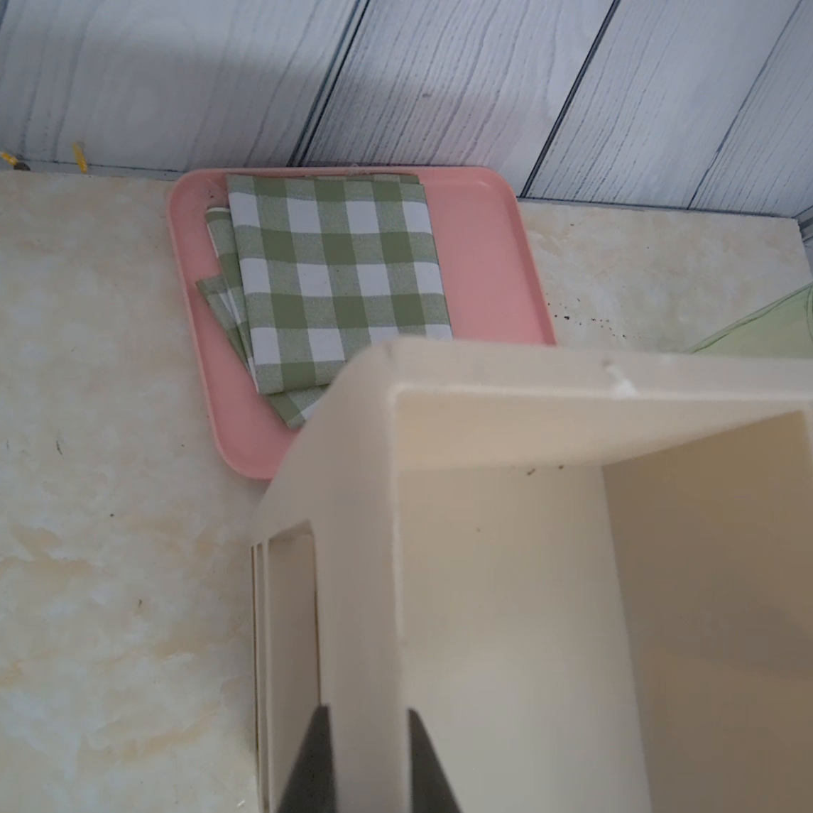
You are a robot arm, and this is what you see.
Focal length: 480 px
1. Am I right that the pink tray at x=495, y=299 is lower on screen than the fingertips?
no
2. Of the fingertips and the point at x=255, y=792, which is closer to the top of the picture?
the fingertips
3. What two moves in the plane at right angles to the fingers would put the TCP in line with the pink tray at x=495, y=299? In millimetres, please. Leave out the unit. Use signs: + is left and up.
(-127, 8)
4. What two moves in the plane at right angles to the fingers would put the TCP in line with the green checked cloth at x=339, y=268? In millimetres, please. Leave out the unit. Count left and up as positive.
(8, 39)
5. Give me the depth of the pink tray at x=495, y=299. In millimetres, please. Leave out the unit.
418
